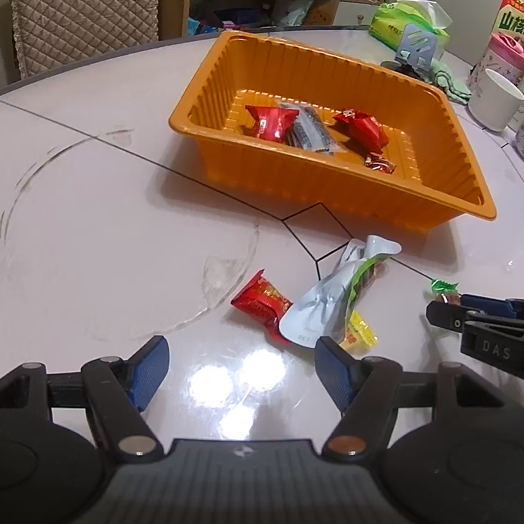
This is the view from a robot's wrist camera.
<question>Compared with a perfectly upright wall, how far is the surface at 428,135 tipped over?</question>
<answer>15 degrees</answer>
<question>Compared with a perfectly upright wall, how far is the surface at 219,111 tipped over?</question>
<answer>17 degrees</answer>
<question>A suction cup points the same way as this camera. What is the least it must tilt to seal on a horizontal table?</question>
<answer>34 degrees</answer>
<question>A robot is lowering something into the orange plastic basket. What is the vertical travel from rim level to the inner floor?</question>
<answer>6.5 centimetres</answer>
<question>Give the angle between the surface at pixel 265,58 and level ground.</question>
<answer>76 degrees</answer>
